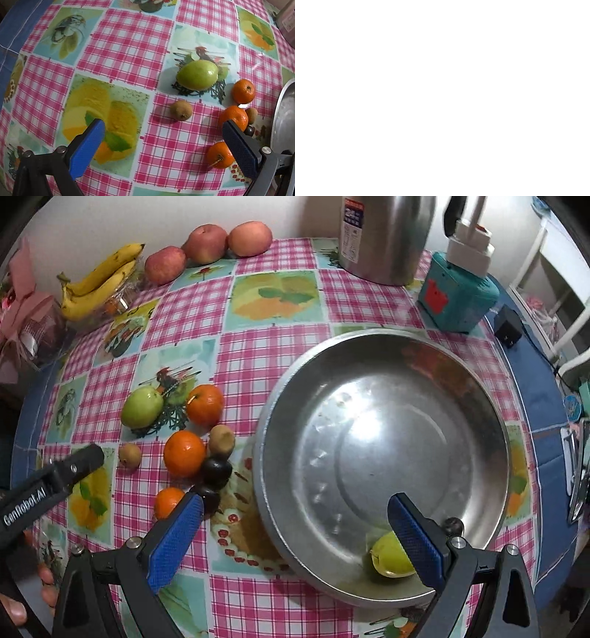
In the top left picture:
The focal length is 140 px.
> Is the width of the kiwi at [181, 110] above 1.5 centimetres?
yes
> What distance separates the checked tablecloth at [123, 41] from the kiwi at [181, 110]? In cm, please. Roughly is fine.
13
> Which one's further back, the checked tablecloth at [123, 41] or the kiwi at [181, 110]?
checked tablecloth
